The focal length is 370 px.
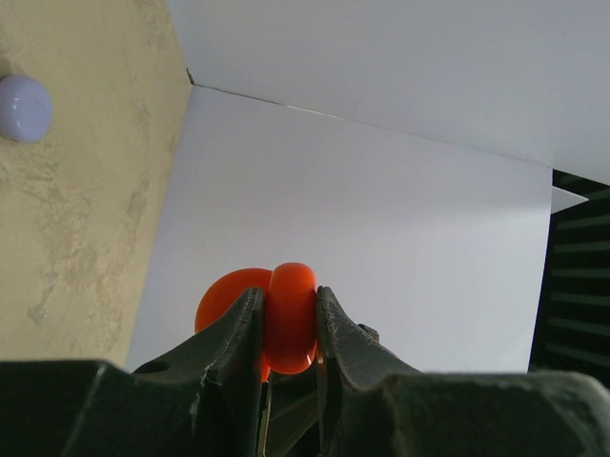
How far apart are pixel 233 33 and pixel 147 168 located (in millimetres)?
278

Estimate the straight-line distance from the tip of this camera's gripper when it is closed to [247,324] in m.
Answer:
0.048

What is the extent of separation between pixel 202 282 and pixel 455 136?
2.191 ft

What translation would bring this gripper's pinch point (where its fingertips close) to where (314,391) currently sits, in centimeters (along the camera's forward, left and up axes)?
(5.3, -1.0, -6.2)

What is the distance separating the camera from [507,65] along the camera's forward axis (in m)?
0.615

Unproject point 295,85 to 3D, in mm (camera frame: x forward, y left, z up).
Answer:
(773, 29, 306)

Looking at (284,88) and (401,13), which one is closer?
(401,13)

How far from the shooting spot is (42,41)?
0.305 m

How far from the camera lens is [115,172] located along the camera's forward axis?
19.62 inches

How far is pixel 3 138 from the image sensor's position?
0.925 feet

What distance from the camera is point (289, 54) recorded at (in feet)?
2.218

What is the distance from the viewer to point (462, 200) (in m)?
0.908

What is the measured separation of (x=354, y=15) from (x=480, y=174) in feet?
1.784

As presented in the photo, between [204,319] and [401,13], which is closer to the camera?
[204,319]

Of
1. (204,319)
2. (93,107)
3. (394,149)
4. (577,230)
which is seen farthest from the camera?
(577,230)

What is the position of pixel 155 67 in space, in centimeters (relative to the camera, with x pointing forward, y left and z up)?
(56.4, 23.7, 25.3)

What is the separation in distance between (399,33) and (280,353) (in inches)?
23.44

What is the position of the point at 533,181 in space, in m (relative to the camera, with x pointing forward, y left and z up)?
(0.946, -0.575, 0.130)

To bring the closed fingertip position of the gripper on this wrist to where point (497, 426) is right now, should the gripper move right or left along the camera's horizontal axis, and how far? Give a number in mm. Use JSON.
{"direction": "right", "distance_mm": 24}

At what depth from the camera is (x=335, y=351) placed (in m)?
0.084

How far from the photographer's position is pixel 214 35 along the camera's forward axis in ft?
2.147

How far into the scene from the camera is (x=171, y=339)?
742mm

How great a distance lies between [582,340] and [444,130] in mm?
1896

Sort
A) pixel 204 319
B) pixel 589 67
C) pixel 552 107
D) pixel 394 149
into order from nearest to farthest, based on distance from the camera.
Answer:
1. pixel 204 319
2. pixel 589 67
3. pixel 552 107
4. pixel 394 149

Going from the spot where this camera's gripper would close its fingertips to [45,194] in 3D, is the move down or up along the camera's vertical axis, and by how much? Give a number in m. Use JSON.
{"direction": "up", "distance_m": 0.060}

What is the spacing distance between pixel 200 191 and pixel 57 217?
424 millimetres

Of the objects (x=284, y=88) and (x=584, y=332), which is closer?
(x=284, y=88)
